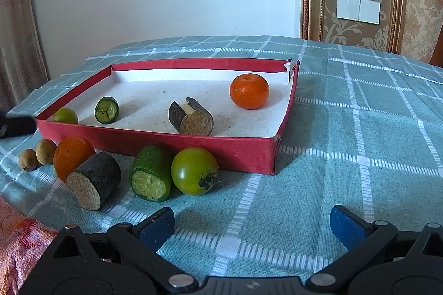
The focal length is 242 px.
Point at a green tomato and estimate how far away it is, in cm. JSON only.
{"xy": [194, 171], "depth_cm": 15.7}
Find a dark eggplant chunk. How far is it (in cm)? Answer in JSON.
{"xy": [95, 181], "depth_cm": 14.5}
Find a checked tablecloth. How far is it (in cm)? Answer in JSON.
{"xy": [368, 131], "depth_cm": 23.6}
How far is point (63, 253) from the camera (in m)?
0.061
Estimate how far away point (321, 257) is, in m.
0.129
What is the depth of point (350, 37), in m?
0.755
